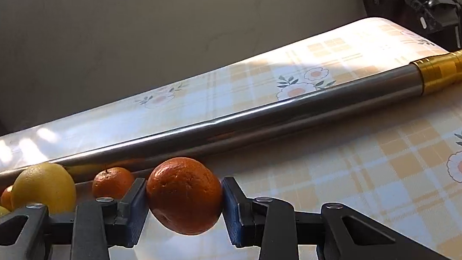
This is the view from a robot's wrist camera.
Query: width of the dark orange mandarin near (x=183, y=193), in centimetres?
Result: 3.3 centimetres
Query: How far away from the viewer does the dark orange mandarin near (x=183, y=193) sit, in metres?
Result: 0.121 metres
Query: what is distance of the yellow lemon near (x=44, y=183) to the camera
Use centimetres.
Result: 23.2 centimetres
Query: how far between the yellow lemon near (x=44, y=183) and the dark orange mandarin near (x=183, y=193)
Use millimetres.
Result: 158 millimetres
